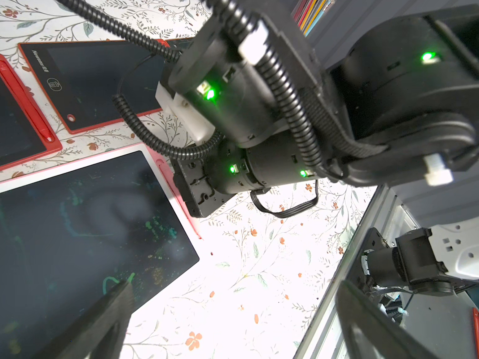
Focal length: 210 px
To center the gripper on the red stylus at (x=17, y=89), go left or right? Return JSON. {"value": "left"}
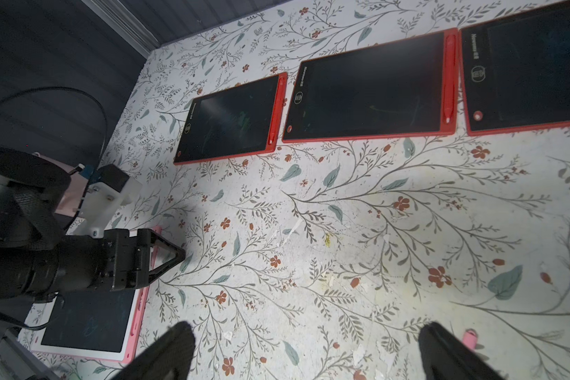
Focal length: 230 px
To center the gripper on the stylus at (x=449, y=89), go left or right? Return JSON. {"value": "right"}
